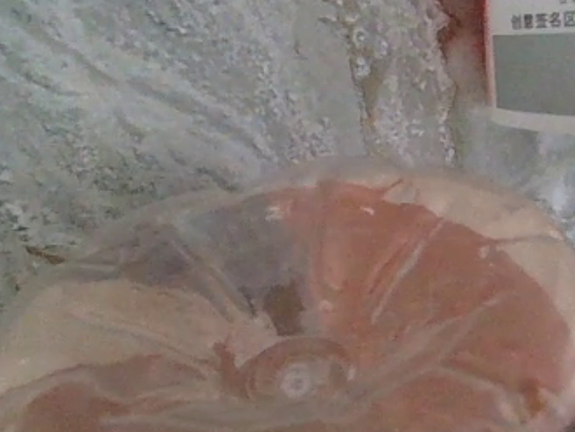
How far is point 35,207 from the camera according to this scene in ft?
0.284

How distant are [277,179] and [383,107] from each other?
0.023 metres

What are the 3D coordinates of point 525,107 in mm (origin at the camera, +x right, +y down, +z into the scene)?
(37, -17, 104)

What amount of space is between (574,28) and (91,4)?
63mm

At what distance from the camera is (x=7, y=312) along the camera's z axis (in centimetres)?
8.4

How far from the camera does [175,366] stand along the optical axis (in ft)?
0.227

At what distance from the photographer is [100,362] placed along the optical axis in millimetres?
71

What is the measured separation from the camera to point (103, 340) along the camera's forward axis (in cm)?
7.3

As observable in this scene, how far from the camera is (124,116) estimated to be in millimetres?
90

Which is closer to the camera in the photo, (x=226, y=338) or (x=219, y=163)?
(x=226, y=338)

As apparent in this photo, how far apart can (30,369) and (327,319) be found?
31 mm

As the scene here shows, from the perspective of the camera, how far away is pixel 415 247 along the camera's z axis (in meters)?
0.076

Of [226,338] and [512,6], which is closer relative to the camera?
[226,338]

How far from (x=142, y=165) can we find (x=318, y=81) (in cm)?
3.0

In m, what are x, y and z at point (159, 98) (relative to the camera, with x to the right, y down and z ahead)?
(-0.017, -0.016, 0.092)

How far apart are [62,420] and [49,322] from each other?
14 mm

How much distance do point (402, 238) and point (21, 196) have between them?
46 mm

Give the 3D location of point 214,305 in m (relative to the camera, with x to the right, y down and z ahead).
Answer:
(-0.008, 0.010, 0.075)

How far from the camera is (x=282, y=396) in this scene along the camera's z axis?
6.4cm

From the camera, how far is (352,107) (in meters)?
0.109

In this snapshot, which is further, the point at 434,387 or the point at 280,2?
the point at 280,2
